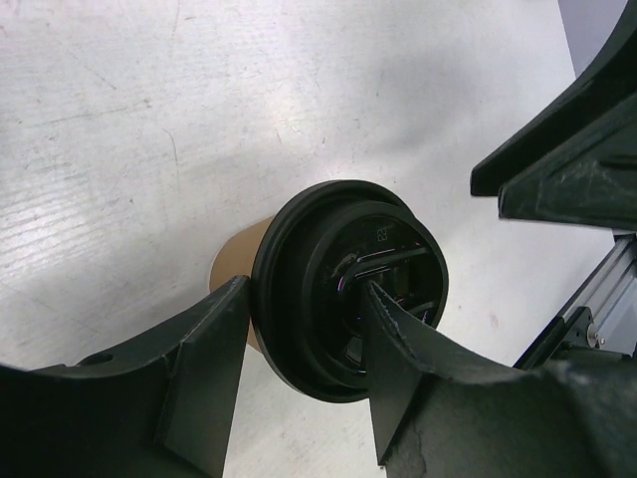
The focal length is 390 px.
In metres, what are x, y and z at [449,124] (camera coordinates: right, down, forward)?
(0.121, -0.108, 0.355)

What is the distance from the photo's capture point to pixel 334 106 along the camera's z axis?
0.28m

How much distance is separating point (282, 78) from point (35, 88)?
13.7 centimetres

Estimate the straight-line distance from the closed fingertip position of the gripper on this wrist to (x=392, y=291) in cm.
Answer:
3.7

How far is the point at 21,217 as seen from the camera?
0.562ft

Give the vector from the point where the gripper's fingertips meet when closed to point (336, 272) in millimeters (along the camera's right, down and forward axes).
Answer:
(12, -7, -8)

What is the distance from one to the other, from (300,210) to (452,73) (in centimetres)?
29.5

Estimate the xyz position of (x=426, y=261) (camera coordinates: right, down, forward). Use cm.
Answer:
(4.6, 0.7, 16.4)

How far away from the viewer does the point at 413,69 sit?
331 millimetres

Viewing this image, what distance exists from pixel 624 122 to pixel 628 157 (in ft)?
0.04

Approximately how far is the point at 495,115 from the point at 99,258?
1.263 ft

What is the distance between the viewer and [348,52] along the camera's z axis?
29.0 centimetres

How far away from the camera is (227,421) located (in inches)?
4.59

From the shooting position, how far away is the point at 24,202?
0.17 metres

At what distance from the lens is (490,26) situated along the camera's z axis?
0.41m

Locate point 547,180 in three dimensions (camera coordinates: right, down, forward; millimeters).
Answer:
(86, -23, 144)

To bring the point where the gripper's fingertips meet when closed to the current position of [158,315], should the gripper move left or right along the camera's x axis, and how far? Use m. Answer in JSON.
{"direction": "left", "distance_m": 0.077}

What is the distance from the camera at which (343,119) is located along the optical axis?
0.927 ft

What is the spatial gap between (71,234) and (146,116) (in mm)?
72

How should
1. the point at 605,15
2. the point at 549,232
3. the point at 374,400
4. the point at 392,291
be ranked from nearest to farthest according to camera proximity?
the point at 374,400 → the point at 392,291 → the point at 549,232 → the point at 605,15

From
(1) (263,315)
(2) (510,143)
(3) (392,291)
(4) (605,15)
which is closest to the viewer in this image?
(1) (263,315)

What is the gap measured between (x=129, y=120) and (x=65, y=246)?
0.231ft

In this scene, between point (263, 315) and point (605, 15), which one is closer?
point (263, 315)

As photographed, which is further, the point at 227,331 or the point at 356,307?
the point at 356,307

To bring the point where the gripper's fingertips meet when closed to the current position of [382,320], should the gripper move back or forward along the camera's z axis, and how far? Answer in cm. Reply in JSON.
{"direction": "back", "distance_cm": 4.8}

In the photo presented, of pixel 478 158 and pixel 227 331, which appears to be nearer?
pixel 227 331

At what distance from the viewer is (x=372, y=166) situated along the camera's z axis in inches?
11.66
